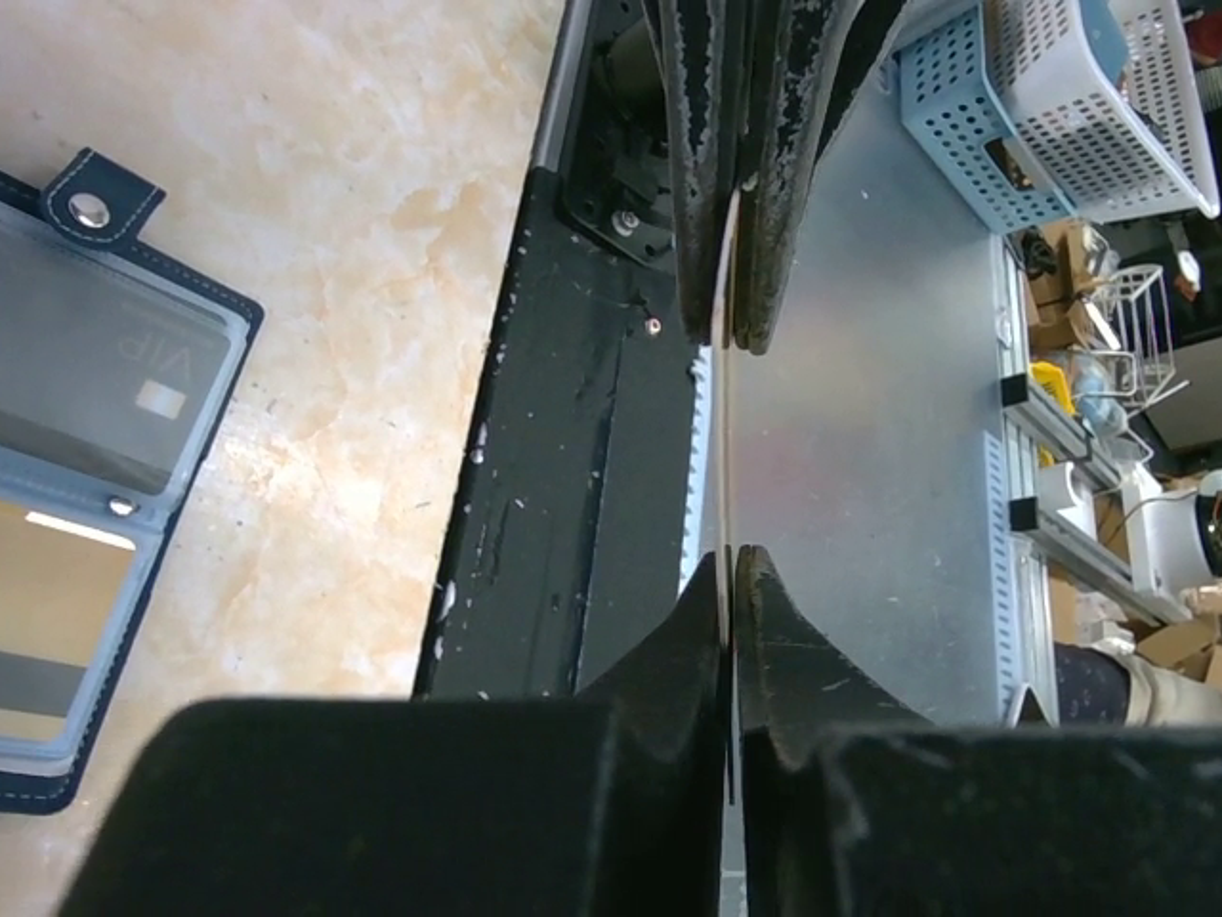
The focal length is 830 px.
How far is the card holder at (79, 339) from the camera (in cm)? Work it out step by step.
Physical span ≈ 16.5 cm
Opposite edges: (88, 149), (88, 753)
Span in pixels = 753 - 149 = 604 px
Distance from the camera = focal length * physical span / span in pixels = 830 * 16.5 / 604 = 22.7 cm
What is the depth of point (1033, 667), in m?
0.696
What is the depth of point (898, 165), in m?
0.712
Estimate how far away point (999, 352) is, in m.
0.804
